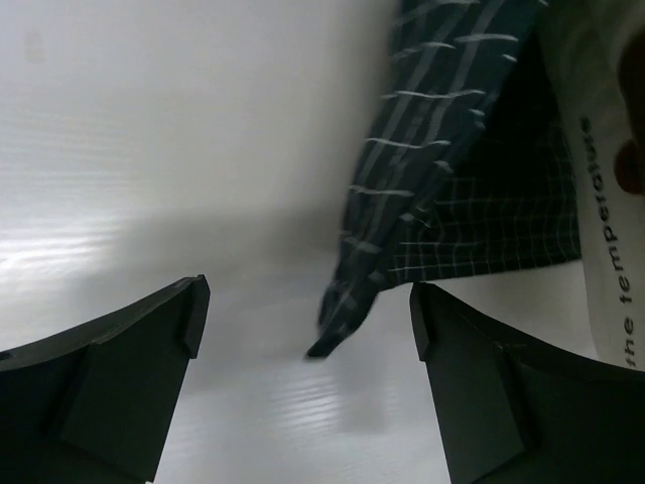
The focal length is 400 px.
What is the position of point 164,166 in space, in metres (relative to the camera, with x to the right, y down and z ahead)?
(-0.085, -0.042, 0.209)

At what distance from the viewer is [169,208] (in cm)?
21.0

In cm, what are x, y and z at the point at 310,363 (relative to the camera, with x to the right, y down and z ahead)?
(-0.7, 7.3, 24.2)

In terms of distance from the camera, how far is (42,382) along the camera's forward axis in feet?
0.22

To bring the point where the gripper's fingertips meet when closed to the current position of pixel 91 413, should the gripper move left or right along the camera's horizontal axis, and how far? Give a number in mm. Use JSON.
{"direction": "left", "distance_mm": 42}

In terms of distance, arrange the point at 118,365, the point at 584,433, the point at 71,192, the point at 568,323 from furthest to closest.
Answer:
the point at 568,323, the point at 71,192, the point at 118,365, the point at 584,433

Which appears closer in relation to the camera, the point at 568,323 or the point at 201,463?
the point at 201,463

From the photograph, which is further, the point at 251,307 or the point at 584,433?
the point at 251,307

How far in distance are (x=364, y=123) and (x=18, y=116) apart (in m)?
0.19

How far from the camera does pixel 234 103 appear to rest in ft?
0.74

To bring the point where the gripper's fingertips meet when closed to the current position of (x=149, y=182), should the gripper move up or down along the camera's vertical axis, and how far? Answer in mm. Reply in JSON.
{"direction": "up", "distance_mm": 50}

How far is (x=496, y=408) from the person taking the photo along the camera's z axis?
80mm

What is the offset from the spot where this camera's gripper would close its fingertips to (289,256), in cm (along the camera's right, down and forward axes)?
(-1.4, -1.0, 8.9)

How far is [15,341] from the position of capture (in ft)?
0.59

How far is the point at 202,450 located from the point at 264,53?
22.9 centimetres

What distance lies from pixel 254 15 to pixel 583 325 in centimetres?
36.9

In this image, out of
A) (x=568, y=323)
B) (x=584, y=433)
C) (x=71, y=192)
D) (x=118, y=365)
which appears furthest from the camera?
(x=568, y=323)

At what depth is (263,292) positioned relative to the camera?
231 mm

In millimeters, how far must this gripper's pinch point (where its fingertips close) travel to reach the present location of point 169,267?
97

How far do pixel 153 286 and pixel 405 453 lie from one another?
7.95 inches

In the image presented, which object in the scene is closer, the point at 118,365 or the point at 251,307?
the point at 118,365

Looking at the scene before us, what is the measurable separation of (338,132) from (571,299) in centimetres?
26.3

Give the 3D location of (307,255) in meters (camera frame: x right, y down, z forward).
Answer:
(-0.009, 0.006, 0.243)

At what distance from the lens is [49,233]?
7.36 inches

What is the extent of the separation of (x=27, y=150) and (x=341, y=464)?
249 millimetres

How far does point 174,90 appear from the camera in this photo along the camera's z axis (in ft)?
0.69

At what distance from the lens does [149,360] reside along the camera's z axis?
0.11 m
